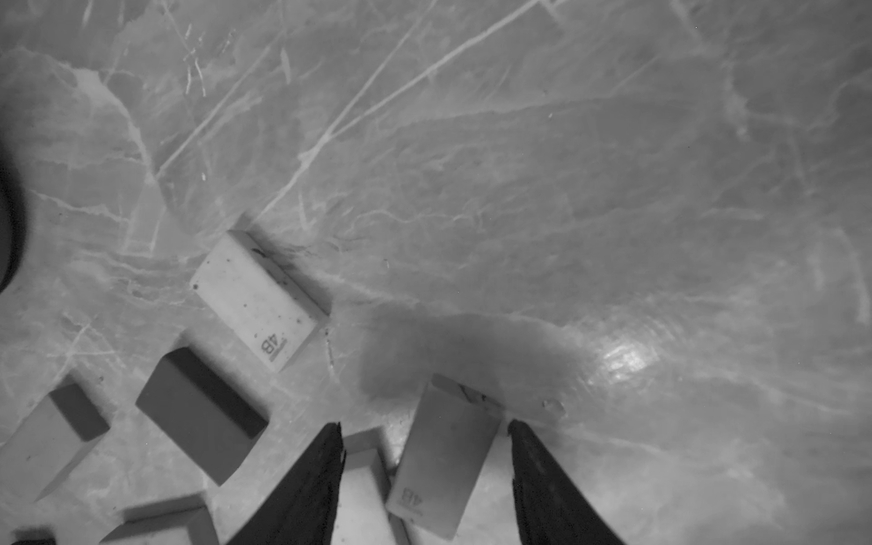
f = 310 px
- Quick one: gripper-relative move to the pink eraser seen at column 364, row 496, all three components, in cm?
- 2.2 cm to the left; 2.6 cm down; 0.1 cm back
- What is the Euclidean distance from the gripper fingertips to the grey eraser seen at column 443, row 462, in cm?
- Approximately 1.3 cm
